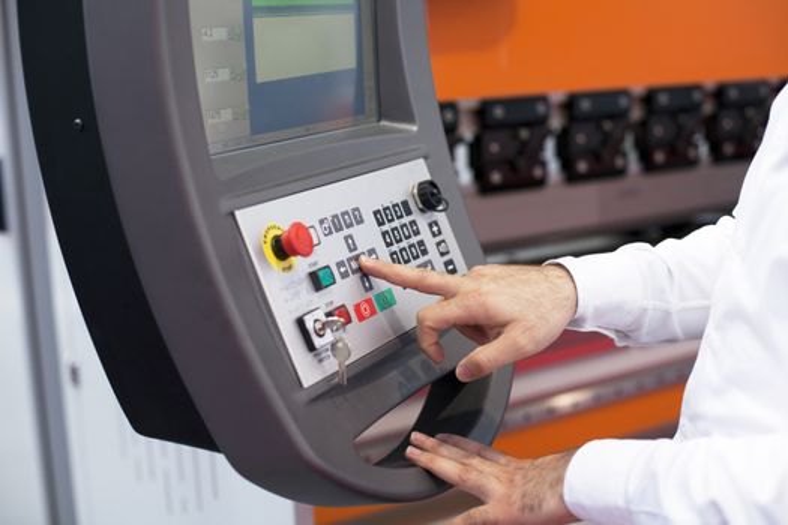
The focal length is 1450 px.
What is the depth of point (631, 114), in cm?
270.7
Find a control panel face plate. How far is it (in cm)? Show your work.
Location: (335, 254)
Edges: (281, 332), (428, 179)
Span in pixels = √((428 − 281)² + (332 − 179)²) = 212 px
Real span ≈ 20.0 cm
Distance from the camera = focal length × real span / span in pixels = 1450 × 20.0 / 212 = 136.8 cm
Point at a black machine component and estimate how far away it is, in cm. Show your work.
Location: (511, 144)
Edges: (494, 191), (526, 98)
Span in pixels = √((526 − 494)² + (191 − 98)²) = 98 px
Real span ≈ 16.7 cm
Distance from the camera = focal length × real span / span in pixels = 1450 × 16.7 / 98 = 247.1 cm
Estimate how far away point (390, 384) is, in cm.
135.6
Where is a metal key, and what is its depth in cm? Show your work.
Location: (339, 347)
Edges: (333, 317), (345, 384)
Span in pixels = √((345 − 333)² + (384 − 317)²) = 68 px
Real span ≈ 6.2 cm
Distance from the camera = focal length × real span / span in pixels = 1450 × 6.2 / 68 = 132.2 cm
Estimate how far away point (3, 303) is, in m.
1.958
